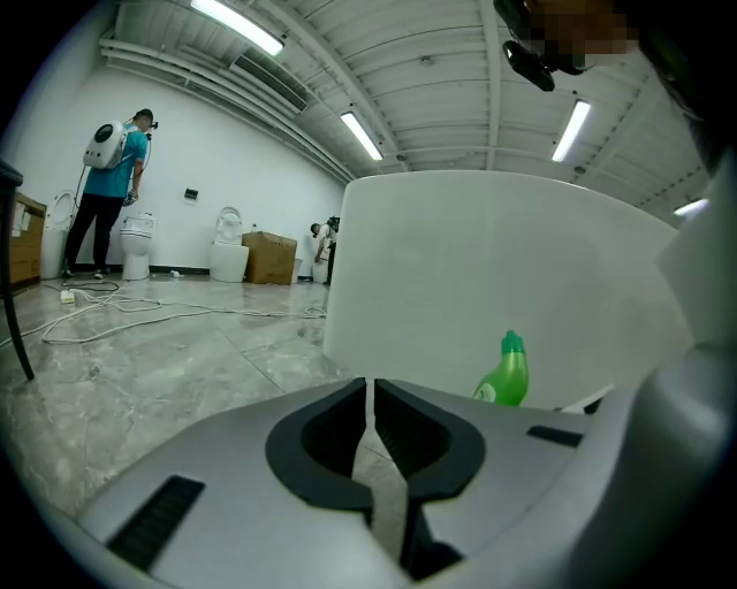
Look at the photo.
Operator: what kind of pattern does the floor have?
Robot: grey marble-like veining
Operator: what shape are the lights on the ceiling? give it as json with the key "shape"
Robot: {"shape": "long rectangle"}
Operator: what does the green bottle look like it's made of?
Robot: plastic
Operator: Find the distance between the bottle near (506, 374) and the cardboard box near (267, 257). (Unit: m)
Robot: 2.42
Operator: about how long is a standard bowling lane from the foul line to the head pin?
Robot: about 60 feet (18.3 m)
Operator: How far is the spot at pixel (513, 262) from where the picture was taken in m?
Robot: 0.30
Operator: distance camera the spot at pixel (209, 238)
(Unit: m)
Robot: 1.91
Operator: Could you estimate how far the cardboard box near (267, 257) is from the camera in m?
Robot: 2.02
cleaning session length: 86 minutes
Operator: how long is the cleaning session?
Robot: the cleaning session is 86 minutes long.
